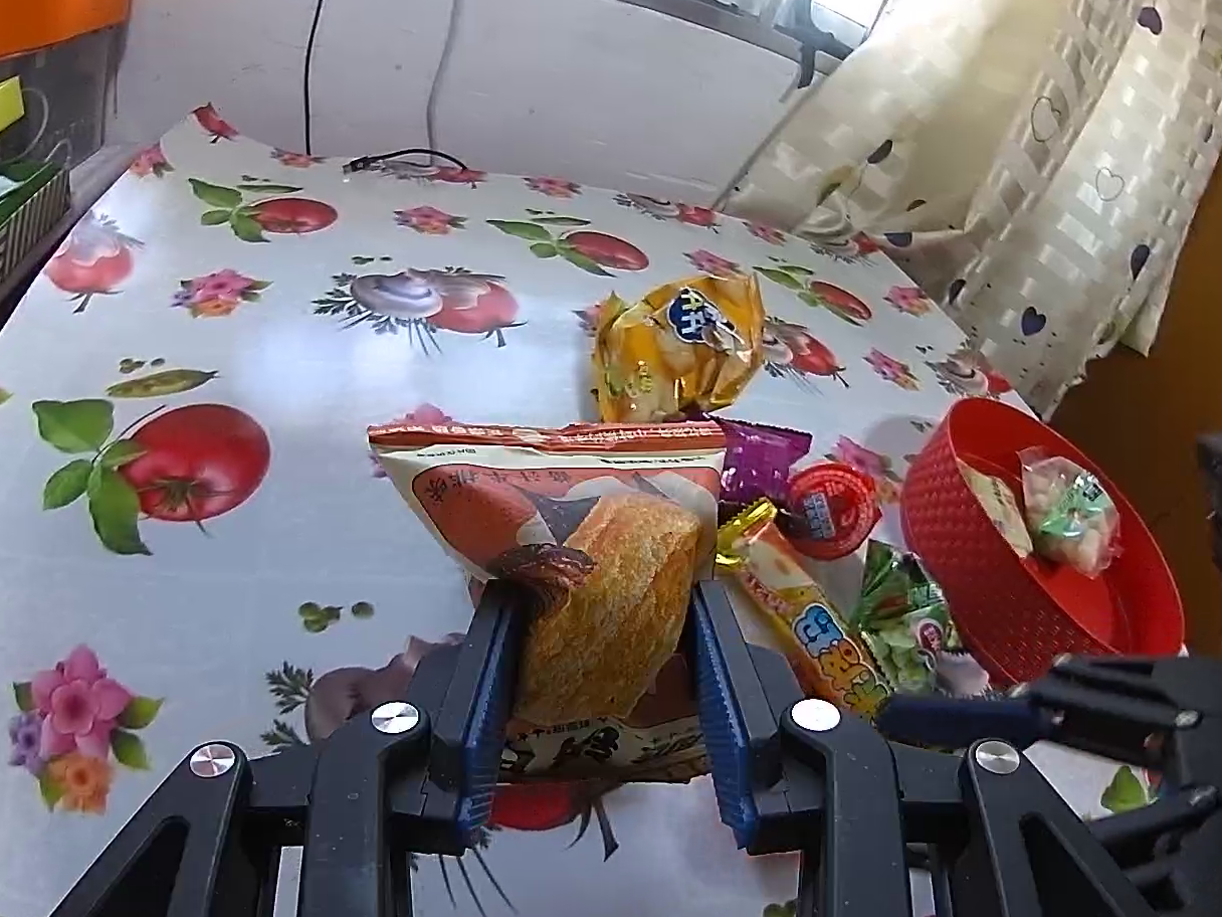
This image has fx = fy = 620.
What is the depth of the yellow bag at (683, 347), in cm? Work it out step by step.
True span: about 9.1 cm
Edge pixels: (591, 366), (764, 331)
Span in the image = sqrt((764 - 591)^2 + (366 - 331)^2) = 177 px
Depth = focal length * true span / span in the image = 620 * 9.1 / 177 = 31.9 cm
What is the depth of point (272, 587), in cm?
18.7
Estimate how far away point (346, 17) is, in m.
0.455
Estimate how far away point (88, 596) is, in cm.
15.4
